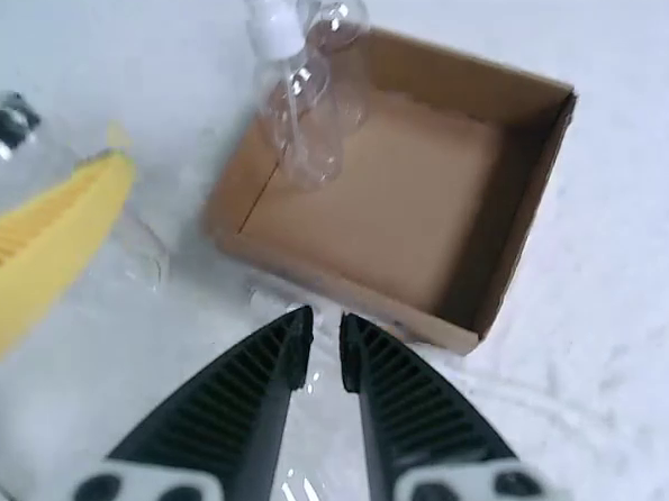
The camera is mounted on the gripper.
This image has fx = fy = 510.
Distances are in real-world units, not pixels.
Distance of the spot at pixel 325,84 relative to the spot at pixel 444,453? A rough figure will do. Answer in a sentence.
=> The Euclidean distance from the spot at pixel 444,453 to the spot at pixel 325,84 measures 0.20 m.
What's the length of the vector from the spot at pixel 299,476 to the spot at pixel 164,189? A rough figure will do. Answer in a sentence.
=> From the spot at pixel 299,476 to the spot at pixel 164,189 it is 0.19 m.
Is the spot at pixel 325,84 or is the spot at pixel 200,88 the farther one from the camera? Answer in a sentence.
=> Of the spot at pixel 325,84 and the spot at pixel 200,88, the one sitting further away is the spot at pixel 200,88.
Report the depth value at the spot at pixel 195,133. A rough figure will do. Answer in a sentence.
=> The distance from the camera to the spot at pixel 195,133 comes out to 0.34 m.
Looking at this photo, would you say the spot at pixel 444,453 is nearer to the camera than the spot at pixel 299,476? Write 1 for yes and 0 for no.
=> 1
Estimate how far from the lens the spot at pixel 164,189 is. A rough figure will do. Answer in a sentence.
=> Measured from the camera, the spot at pixel 164,189 is 0.33 m away.
